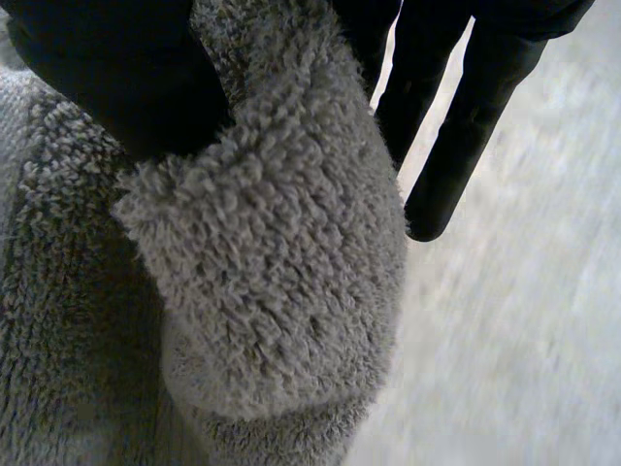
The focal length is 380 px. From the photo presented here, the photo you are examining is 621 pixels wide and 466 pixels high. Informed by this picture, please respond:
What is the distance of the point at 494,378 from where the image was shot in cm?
49.9

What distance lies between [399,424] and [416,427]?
0.023m

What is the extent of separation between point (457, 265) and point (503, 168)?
0.200 metres

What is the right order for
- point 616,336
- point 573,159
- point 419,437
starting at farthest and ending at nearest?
point 573,159 → point 616,336 → point 419,437

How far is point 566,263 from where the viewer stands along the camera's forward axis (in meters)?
0.581

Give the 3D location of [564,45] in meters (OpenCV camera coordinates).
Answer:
(0.517, -0.371, 0.761)

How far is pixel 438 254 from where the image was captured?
546mm

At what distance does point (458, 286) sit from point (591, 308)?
21.5cm

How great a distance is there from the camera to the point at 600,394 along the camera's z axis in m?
0.517

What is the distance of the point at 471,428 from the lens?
0.471 m

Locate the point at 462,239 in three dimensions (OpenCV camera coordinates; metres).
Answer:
(0.229, 0.014, 0.562)

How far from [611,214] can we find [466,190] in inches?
10.51

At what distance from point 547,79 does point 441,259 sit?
45.5 centimetres

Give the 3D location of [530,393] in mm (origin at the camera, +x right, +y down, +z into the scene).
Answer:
(295, 217, 500)

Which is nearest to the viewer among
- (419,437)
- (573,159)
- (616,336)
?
(419,437)

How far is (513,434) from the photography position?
0.478 m

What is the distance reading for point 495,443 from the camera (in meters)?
0.471

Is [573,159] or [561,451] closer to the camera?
[561,451]

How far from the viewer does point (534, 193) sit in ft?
2.024

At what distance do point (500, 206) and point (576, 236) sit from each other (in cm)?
13.7

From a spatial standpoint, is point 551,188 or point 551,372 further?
point 551,188

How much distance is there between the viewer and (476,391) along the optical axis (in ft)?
1.603

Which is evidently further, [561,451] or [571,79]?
[571,79]
